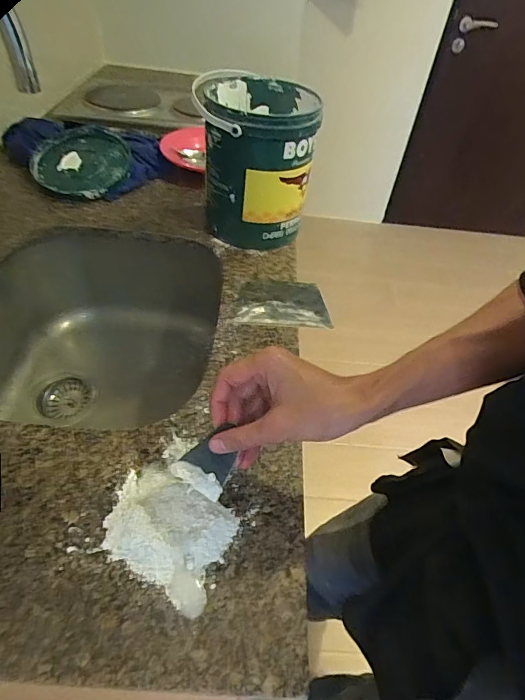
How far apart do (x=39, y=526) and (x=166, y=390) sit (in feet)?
1.259

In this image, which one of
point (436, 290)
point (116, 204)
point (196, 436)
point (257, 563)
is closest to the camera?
point (257, 563)

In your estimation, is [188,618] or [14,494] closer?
[188,618]

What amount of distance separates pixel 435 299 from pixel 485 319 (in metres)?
1.827

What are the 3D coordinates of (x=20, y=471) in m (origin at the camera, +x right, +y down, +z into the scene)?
(-0.224, 0.113, 0.389)

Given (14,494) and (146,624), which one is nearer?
(146,624)

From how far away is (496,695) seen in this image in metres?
0.247

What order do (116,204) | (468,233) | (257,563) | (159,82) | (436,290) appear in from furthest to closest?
(468,233)
(436,290)
(159,82)
(116,204)
(257,563)

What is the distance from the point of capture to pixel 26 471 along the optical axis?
15.36 inches

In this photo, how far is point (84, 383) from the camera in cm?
72.0

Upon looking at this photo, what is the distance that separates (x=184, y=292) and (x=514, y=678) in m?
0.657

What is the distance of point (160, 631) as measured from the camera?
1.042ft

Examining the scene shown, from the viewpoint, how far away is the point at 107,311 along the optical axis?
2.548ft

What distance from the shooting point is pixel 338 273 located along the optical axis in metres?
1.960

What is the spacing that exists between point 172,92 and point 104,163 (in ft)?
1.491

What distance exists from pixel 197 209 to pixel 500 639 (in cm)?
67.8

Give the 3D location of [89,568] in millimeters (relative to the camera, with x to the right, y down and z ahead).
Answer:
(-140, 177, 341)

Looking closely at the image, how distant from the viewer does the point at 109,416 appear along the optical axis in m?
0.682

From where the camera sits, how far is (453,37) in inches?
68.36

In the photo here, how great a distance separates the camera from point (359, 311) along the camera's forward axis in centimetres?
189.4

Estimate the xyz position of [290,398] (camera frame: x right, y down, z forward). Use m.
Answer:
(0.022, 0.038, 0.331)

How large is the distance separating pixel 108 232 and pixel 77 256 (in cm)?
7.9

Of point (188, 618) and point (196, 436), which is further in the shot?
point (196, 436)
